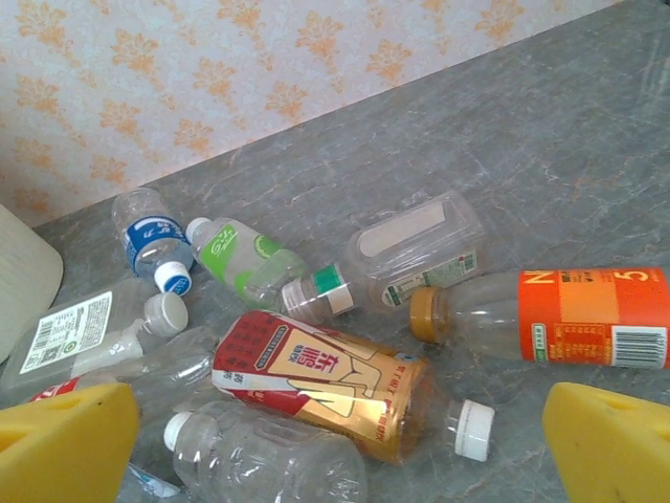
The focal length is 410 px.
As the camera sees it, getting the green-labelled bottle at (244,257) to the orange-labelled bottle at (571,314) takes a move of 8.4 in to the right, 1.2 in down and 4.6 in back.
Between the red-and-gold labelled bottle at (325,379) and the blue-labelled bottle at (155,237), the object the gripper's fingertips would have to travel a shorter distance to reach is the red-and-gold labelled bottle.
